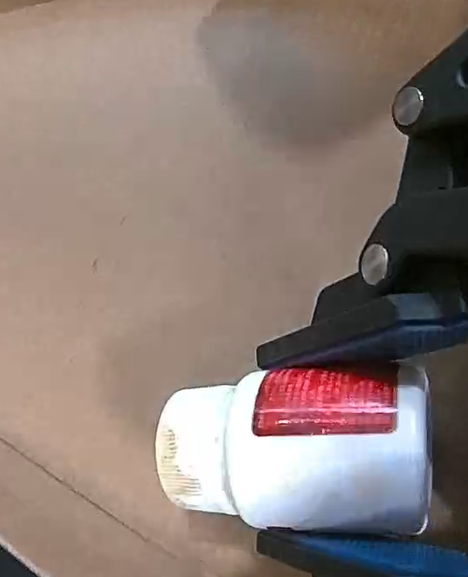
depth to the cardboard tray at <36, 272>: 17.8cm
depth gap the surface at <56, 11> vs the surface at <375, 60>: 6.3cm
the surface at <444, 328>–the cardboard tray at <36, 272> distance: 14.4cm
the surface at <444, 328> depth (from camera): 7.2cm
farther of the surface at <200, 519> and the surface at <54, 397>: the surface at <54, 397>
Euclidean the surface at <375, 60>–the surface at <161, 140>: 7.3cm
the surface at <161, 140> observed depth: 17.1cm
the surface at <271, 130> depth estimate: 15.7cm
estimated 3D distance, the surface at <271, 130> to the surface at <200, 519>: 11.4cm
